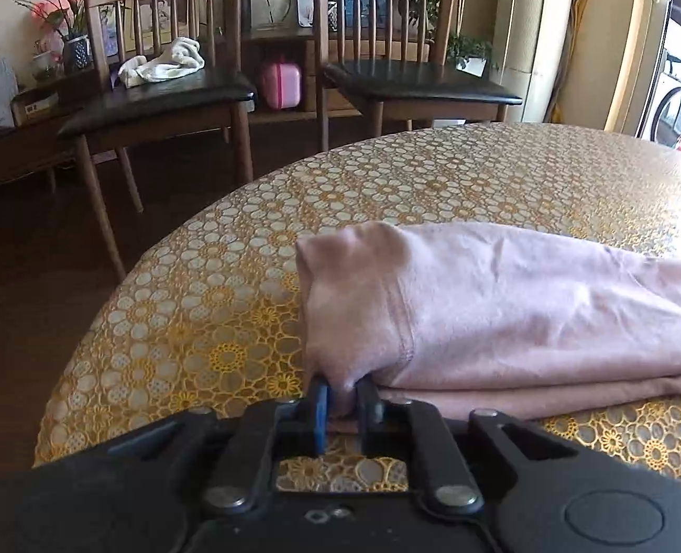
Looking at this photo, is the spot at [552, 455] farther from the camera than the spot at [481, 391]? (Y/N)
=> N.
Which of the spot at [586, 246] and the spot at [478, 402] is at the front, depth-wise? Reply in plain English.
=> Checking the spot at [586, 246] against the spot at [478, 402], the one with less depth is the spot at [478, 402].
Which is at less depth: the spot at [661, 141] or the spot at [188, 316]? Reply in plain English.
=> From the camera's viewpoint, the closer of the spot at [661, 141] and the spot at [188, 316] is the spot at [188, 316].
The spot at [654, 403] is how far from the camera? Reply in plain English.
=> The range from the camera to the spot at [654, 403] is 164 mm.
